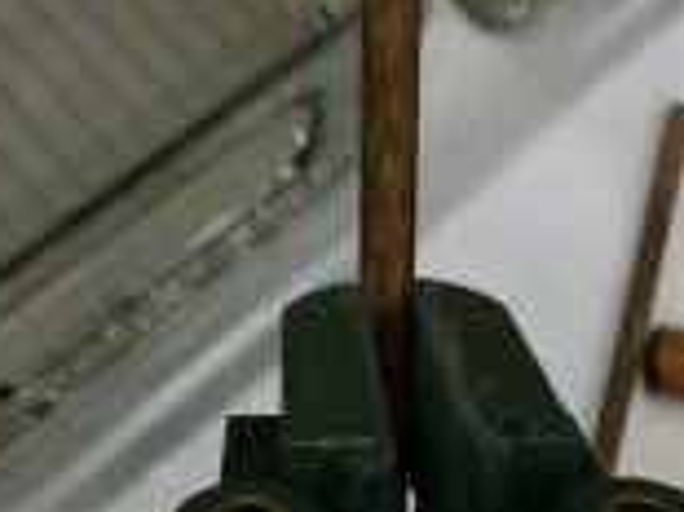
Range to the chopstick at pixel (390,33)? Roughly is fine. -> Roughly 0.08 m
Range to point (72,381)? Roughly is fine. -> Roughly 0.20 m
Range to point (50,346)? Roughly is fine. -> Roughly 0.17 m
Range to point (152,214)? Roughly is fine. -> Roughly 0.16 m
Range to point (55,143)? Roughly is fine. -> Roughly 0.23 m
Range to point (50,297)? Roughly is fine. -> Roughly 0.16 m
